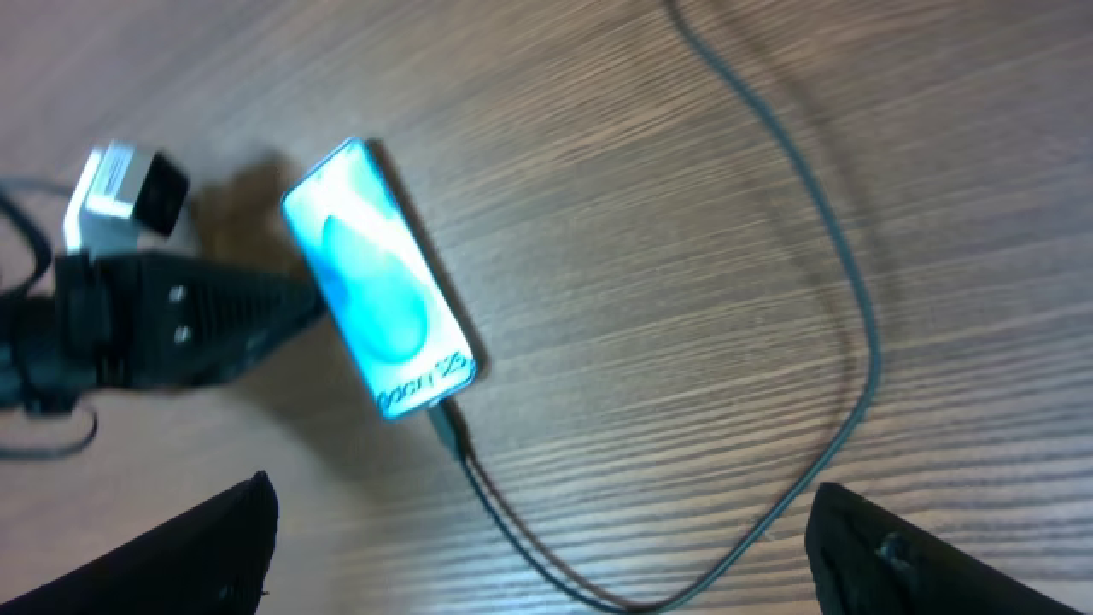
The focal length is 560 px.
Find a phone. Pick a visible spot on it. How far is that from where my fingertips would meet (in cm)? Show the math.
Where the fingertips would meet: pixel (539, 509), depth ≈ 9.5 cm
Phone: pixel (403, 335), depth ≈ 29.9 cm
Forward = object depth - fingertip depth = 29.9 - 9.5 = 20.4 cm
Right of the fingertips ≈ -7.4 cm
Down from the fingertips ≈ -1.9 cm
Straight-line distance = √(forward² + right² + down²) = √(20.4² + (-7.4)² + (-1.9)²) = 21.8 cm
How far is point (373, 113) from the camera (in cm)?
30.1
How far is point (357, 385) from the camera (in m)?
0.322
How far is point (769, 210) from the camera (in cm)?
23.8
